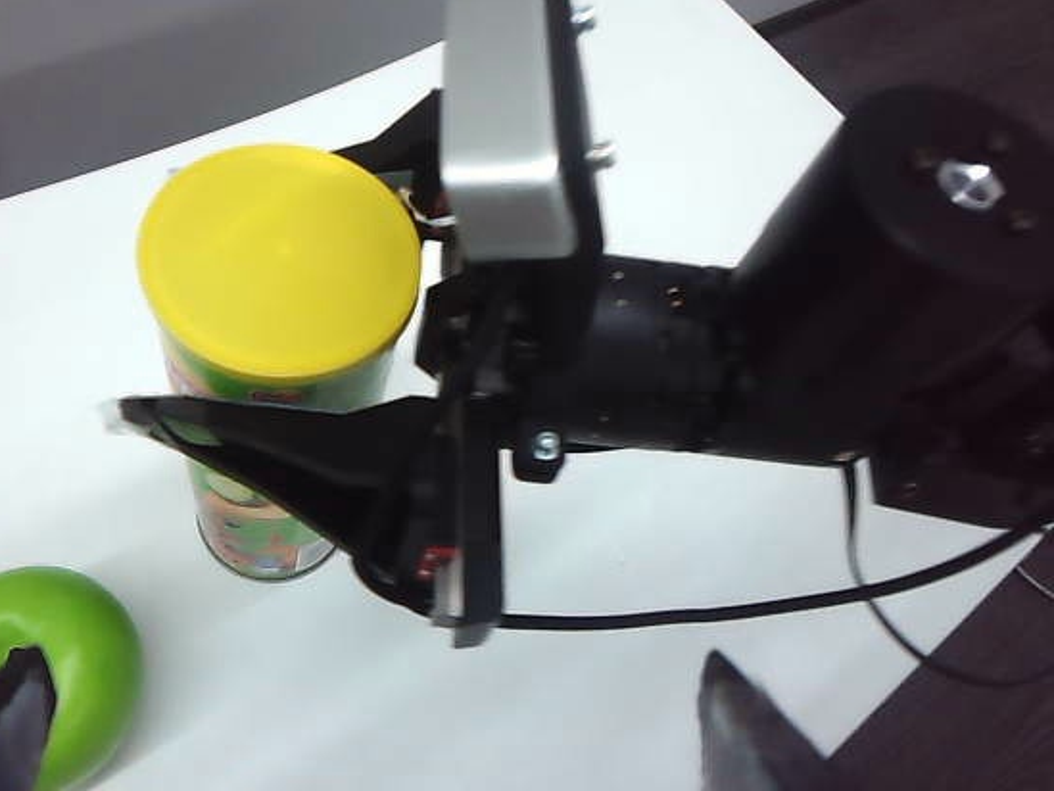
Q: How broad is the yellow lid?
1. 2.7 in 2. 1.6 in 3. 1.0 in
A: 1
Q: Which is the more faraway one, the apple or the yellow lid?
1. the apple 2. the yellow lid
A: 1
Q: How much is the distance from the yellow lid near <275, 252> to the apple near <48, 607>?
1. 14.4 in 2. 68.4 in 3. 6.6 in 4. 31.4 in
A: 3
